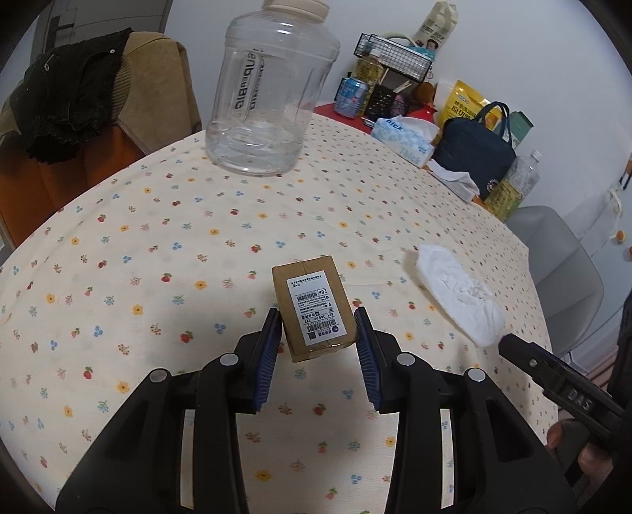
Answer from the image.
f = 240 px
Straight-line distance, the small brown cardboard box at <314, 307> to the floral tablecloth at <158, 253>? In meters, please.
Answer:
around 0.124 m
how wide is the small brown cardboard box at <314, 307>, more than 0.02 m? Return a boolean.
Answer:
true
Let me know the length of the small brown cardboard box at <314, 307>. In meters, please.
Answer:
around 0.046 m
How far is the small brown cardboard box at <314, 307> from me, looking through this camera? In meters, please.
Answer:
around 0.109 m
